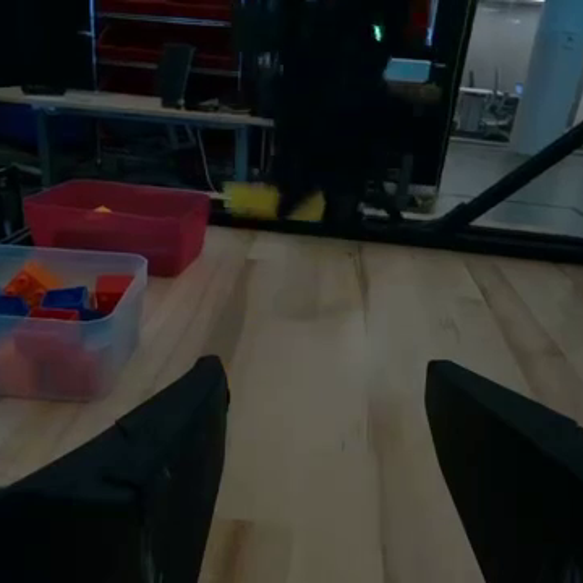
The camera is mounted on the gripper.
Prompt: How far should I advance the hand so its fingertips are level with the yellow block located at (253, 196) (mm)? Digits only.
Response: 273

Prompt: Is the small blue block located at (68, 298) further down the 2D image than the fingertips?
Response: no

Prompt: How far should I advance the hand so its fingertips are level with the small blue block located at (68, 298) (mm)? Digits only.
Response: 283

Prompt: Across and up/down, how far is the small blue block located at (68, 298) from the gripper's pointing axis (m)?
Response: left by 0.180 and down by 0.085

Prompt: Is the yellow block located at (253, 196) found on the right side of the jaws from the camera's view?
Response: no

